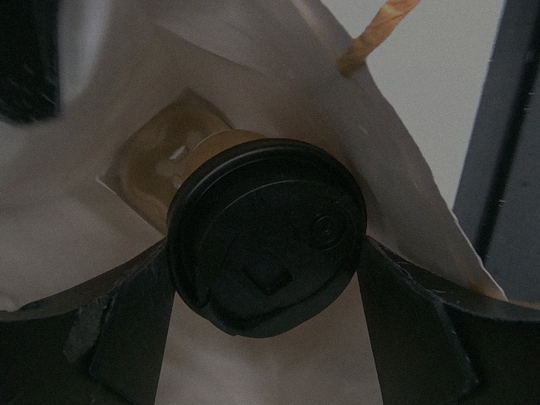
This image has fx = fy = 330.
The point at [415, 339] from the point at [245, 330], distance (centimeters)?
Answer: Looks like 7.2 cm.
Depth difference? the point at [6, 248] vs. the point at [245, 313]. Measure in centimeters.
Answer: That's about 8.0 cm.
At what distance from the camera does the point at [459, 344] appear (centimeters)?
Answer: I'd estimate 6.8 cm.
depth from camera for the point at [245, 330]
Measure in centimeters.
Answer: Maybe 13.8 cm.
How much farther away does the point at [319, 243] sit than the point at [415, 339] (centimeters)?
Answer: Around 4.8 cm deeper.
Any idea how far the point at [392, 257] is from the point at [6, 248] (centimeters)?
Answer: ~24.3 cm
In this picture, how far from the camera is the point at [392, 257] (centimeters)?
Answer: Maybe 11.5 cm.
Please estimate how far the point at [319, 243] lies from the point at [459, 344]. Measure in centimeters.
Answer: About 7.3 cm, straight-line.
